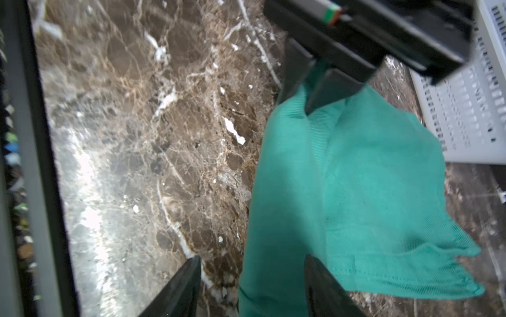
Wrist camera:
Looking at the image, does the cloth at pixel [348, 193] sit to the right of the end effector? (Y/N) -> Y
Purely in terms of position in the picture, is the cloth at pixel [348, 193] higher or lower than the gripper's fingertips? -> The cloth at pixel [348, 193] is higher in the picture.
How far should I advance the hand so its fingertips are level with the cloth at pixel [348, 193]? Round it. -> 0.09 meters along the approach axis.
